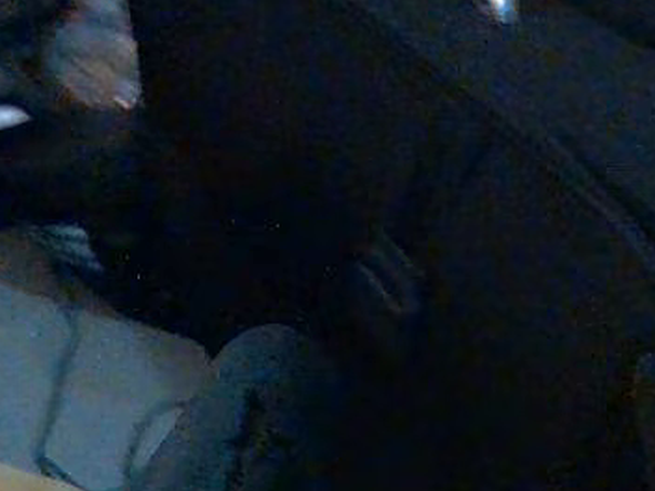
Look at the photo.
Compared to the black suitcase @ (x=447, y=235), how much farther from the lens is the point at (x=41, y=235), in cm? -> 63.5 centimetres
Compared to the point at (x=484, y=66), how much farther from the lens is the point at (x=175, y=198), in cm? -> 43.1 centimetres
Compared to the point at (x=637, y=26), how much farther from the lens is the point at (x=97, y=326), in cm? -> 61.4 centimetres
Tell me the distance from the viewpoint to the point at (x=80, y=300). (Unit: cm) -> 112.4 centimetres
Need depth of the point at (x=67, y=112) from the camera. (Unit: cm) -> 102.2 centimetres
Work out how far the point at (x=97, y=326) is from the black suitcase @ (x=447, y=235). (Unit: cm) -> 77.4 centimetres
